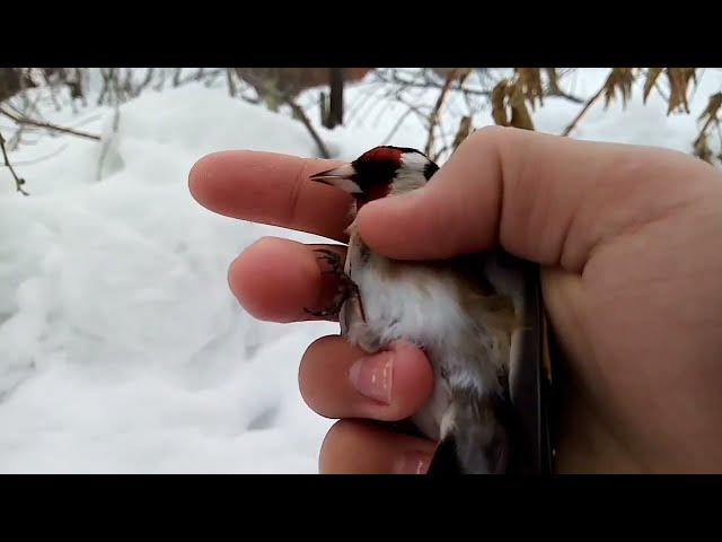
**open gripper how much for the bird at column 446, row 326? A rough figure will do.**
About 4 cm.

